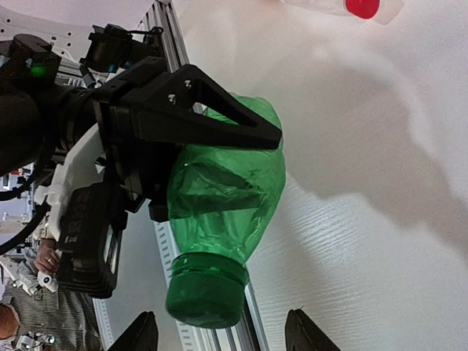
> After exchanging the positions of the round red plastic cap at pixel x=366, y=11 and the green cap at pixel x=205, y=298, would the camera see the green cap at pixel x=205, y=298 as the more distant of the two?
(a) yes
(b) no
a
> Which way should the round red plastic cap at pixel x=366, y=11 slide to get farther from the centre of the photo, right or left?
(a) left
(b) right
b
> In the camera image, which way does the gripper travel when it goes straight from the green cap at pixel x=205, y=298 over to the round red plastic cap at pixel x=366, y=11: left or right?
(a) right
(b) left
a
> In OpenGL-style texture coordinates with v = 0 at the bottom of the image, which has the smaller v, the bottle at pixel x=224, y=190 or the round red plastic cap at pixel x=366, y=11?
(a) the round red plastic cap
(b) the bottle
b
